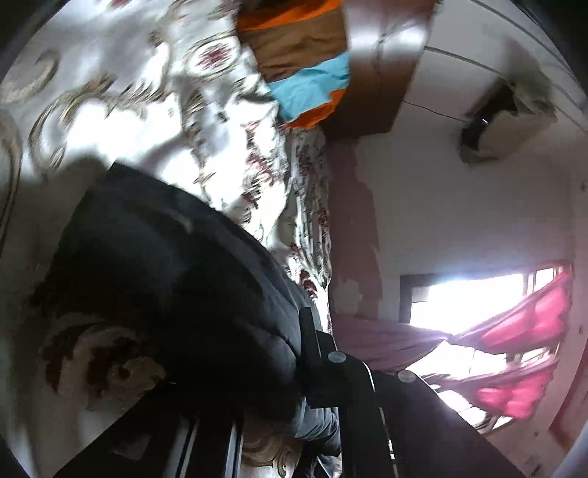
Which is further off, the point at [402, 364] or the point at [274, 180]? point at [402, 364]
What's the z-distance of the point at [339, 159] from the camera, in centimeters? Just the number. 124.3
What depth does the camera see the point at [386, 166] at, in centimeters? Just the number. 119.0
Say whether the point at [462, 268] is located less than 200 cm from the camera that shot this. yes
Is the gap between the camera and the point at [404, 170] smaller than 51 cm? no
